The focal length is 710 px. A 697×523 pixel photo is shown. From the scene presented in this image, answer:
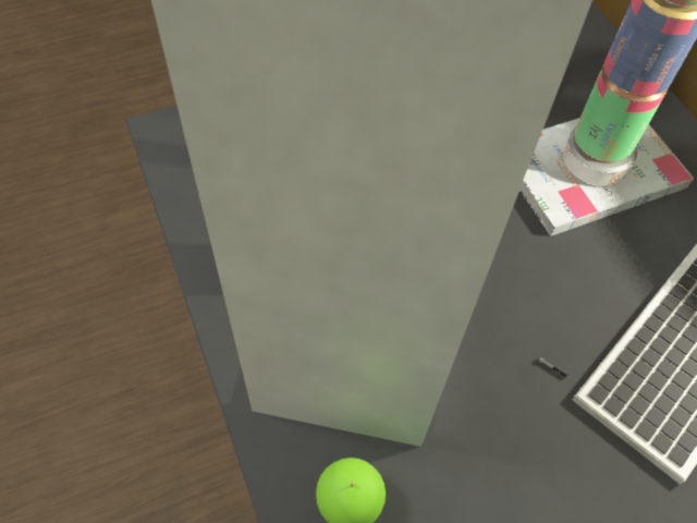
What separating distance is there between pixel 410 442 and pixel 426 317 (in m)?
0.273

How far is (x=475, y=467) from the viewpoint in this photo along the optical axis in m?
0.723

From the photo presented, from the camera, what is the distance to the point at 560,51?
0.289 meters

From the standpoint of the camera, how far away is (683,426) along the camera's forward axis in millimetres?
735

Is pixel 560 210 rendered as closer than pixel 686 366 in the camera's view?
No

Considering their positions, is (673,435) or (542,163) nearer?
(673,435)

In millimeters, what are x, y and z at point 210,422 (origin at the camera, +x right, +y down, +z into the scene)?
(-295, 344, 1528)

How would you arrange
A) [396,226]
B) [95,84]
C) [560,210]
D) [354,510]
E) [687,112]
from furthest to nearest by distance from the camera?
1. [95,84]
2. [687,112]
3. [560,210]
4. [354,510]
5. [396,226]

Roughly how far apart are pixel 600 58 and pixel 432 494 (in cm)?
68.8

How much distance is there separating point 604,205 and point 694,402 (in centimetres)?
25.7

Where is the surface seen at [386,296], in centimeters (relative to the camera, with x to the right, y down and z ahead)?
(2.6, 2.4, 48.6)

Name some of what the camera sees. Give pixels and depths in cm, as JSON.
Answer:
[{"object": "can", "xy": [613, 121], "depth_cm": 81.0}]

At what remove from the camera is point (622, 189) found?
2.927ft

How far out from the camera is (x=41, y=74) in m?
2.052

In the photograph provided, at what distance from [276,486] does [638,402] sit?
385 millimetres

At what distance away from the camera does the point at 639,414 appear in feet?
2.434

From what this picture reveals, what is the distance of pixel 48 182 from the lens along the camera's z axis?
185.0cm

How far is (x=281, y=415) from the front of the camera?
0.740 m
